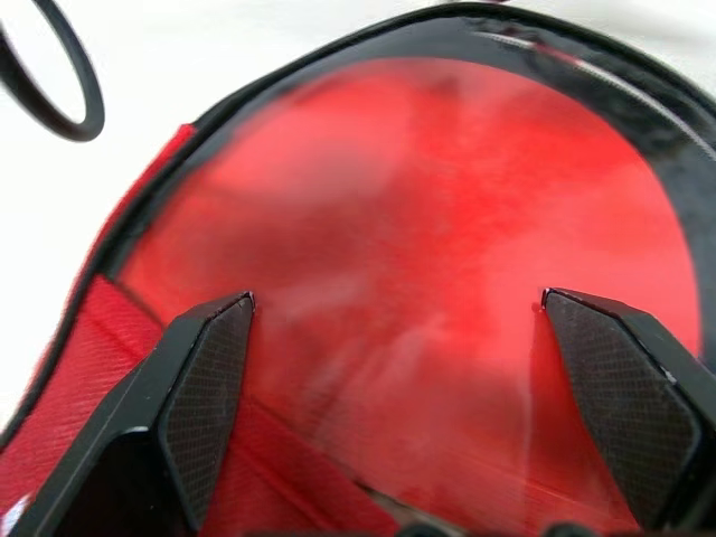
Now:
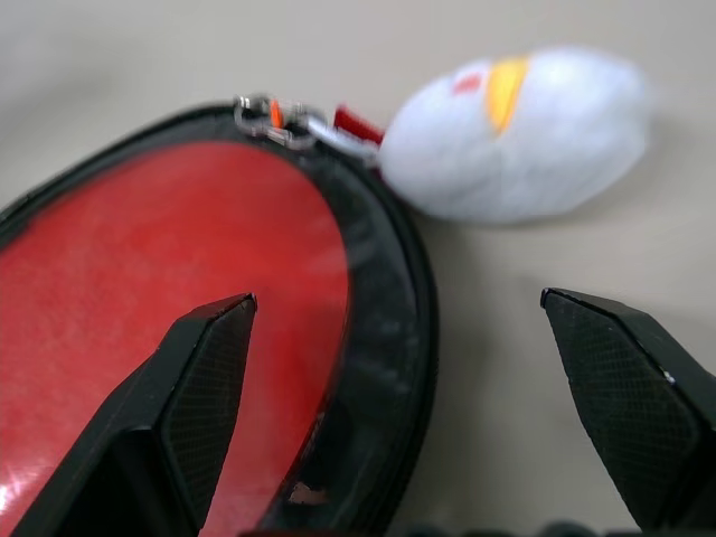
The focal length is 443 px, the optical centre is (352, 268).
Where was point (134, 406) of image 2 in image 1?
on the gripper
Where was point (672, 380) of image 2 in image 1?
on the gripper
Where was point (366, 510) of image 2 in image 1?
out of view
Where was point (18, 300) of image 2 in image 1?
[365, 179]
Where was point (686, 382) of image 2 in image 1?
on the gripper
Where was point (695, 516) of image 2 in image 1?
on the gripper
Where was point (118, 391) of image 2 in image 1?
on the gripper
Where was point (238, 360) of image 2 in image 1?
on the gripper
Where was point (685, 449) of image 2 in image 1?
on the gripper
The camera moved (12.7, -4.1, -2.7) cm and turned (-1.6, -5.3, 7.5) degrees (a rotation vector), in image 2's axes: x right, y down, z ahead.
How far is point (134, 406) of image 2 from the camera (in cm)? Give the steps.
Same point in image 1: it moves with the camera, so can't triangulate
Estimated depth ~ 6.0 cm
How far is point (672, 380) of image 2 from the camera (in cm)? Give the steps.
Same point in image 1: it moves with the camera, so can't triangulate
Estimated depth ~ 6.2 cm
